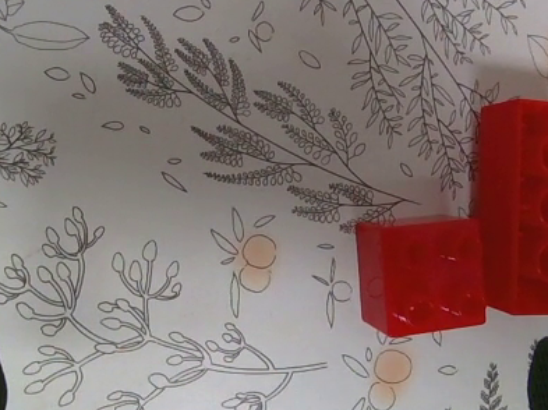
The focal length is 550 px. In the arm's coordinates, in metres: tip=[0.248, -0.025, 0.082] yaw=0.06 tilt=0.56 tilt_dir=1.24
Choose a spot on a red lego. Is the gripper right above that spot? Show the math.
Red lego: at (543, 148)
Going straight down, the gripper lands at: (208, 296)
Error right in the image ≈ 0.099 m
Error up in the image ≈ 0.043 m
Image right, in the arm's axes = (cos(yaw), sin(yaw)) = (cos(0.06), sin(0.06)) = (0.998, 0.060)
Image up, in the arm's axes = (-sin(yaw), cos(yaw)) = (-0.060, 0.998)
Move = error right * image right + error up * image up = 0.099 * (0.998, 0.060) + 0.043 * (-0.060, 0.998) = (0.096, 0.049) m
New position = tip + move = (0.248, -0.025) + (0.096, 0.049) = (0.344, 0.024) m
Distance to move = sqrt(0.096^2 + 0.049^2) = 0.108 m
Lined up (within 0.02 m)? 0.108 >= 0.02, so no
